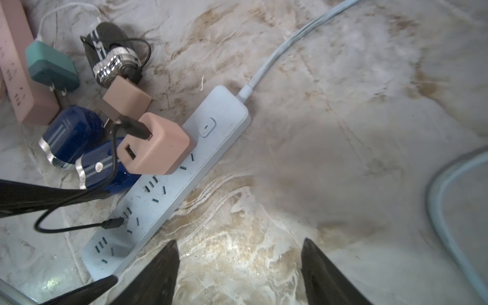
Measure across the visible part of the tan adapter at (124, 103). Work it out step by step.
True span ≈ 4.5 cm
Edge pixels: (113, 120), (136, 86)
Span in the image = sqrt((136 - 113)^2 + (120 - 86)^2) = 41 px
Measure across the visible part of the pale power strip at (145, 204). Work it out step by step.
True span ≈ 22.8 cm
Edge pixels: (88, 271), (237, 99)
Span in the image = sqrt((237 - 88)^2 + (271 - 99)^2) = 228 px
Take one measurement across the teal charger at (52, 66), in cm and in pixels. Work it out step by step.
True span ≈ 4.7 cm
Edge pixels: (43, 84), (60, 52)
Span in the image = sqrt((60 - 43)^2 + (84 - 52)^2) = 36 px
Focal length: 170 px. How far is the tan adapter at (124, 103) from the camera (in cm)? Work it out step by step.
Distance = focal length * true span / span in the image = 170 * 4.5 / 41 = 18.7 cm
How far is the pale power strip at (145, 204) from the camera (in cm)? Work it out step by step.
Distance = focal length * true span / span in the image = 170 * 22.8 / 228 = 17.0 cm
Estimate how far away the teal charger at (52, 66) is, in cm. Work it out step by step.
Distance = focal length * true span / span in the image = 170 * 4.7 / 36 = 22.2 cm
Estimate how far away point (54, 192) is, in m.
0.12
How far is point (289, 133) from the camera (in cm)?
17.2
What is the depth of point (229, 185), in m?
0.18
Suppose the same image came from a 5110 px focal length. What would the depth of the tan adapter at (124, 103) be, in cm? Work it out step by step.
Distance = focal length * true span / span in the image = 5110 * 4.5 / 41 = 560.9 cm
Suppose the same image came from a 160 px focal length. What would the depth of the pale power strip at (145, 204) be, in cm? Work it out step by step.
Distance = focal length * true span / span in the image = 160 * 22.8 / 228 = 16.0 cm
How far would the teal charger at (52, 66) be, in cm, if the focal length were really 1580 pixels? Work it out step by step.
Distance = focal length * true span / span in the image = 1580 * 4.7 / 36 = 206.3 cm
